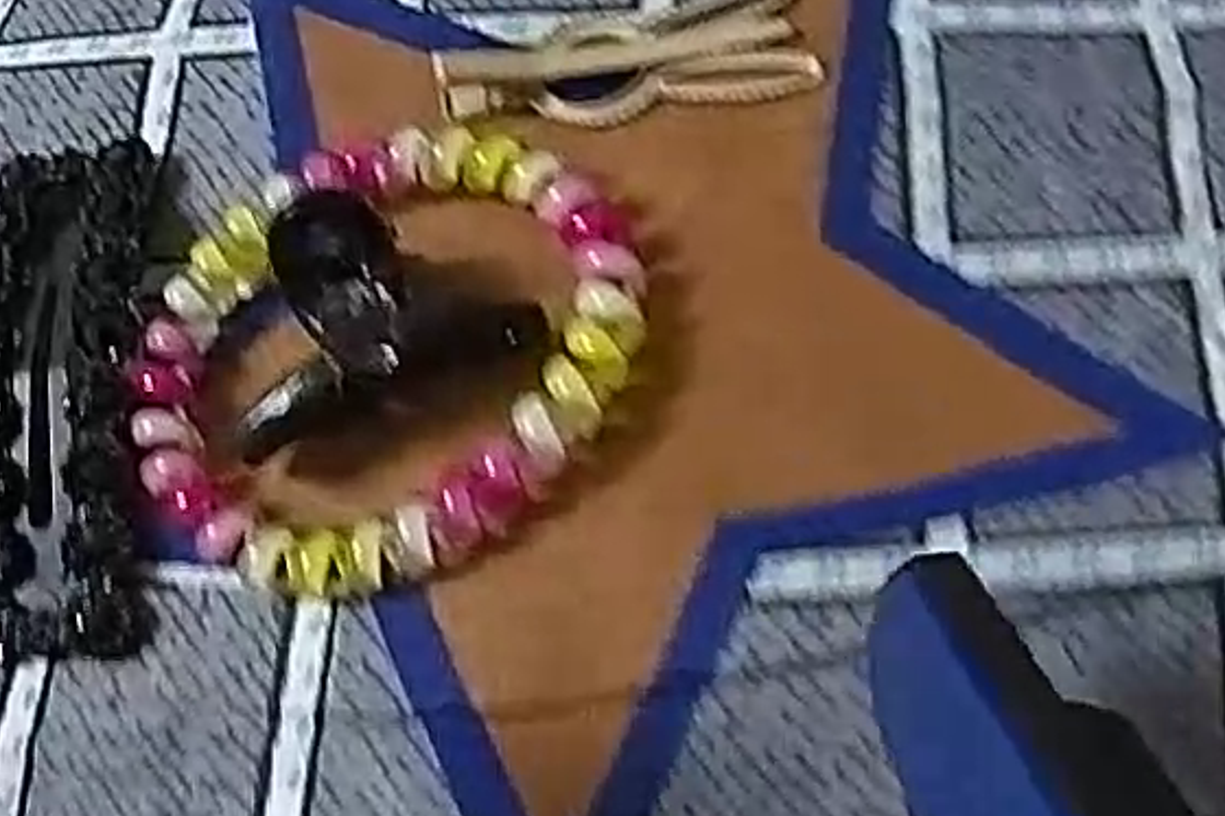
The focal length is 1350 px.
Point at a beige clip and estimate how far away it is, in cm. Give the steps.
Location: (720, 49)
Edges: (451, 114), (795, 32)
Size in pixels = sqrt((795 - 451)^2 + (114 - 32)^2) = 354 px
True size ≈ 5.3 cm
Distance from the camera = focal length * true size / size in pixels = 1350 * 5.3 / 354 = 20.2 cm
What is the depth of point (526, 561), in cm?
16.4
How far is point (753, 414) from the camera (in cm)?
16.6
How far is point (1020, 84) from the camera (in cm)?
18.0
